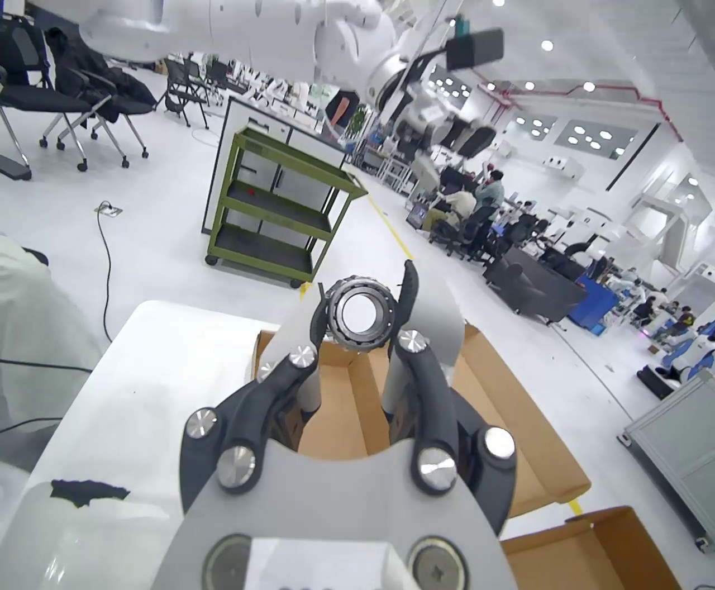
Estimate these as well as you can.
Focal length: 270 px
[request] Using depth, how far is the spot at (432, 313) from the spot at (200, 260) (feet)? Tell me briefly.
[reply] ~5.7 feet
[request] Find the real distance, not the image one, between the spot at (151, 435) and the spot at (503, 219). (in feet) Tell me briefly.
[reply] Somewhere around 14.2 feet.
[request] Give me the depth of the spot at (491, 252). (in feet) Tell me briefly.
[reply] Around 12.5 feet.
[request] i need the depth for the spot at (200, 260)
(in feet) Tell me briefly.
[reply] The depth is 5.2 feet.
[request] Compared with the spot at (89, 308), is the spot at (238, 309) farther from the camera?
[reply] yes
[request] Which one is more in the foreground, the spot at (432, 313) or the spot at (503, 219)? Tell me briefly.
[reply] The spot at (432, 313) is nearer the lens.
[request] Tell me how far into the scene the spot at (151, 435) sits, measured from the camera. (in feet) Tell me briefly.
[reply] Estimated at 1.1 feet.
